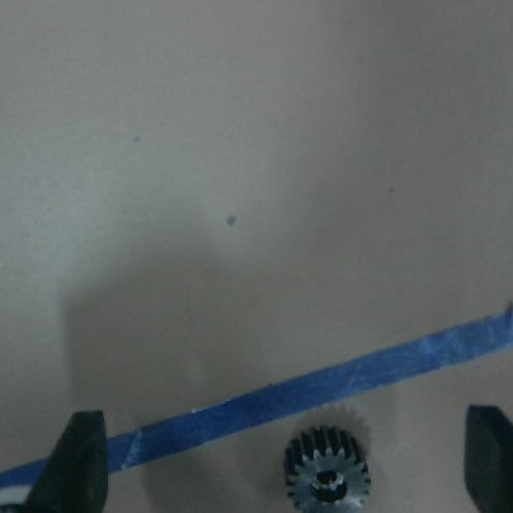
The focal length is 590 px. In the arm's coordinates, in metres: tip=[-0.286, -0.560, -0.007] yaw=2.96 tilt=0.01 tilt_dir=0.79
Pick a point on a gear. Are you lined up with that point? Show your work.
Gear: at (324, 465)
Going straight down, the gripper lands at: (281, 421)
Error right in the picture ≈ 0.011 m
Error up in the picture ≈ -0.008 m
Picture right, in the arm's axes = (cos(yaw), sin(yaw)) = (cos(2.96), sin(2.96)) = (-0.984, 0.181)
Picture up, in the arm's axes = (-sin(yaw), cos(yaw)) = (-0.181, -0.984)
Move = error right · picture right + error up · picture up = 0.011 · (-0.984, 0.181) + (-0.008) · (-0.181, -0.984) = (-0.009, 0.010) m
Target = tip + move = (-0.286, -0.560) + (-0.009, 0.010) = (-0.295, -0.550) m
Length of the move = √((-0.009)² + 0.010²) = 0.013 m
Lined up (within 0.02 m)? 0.013 < 0.02, so yes
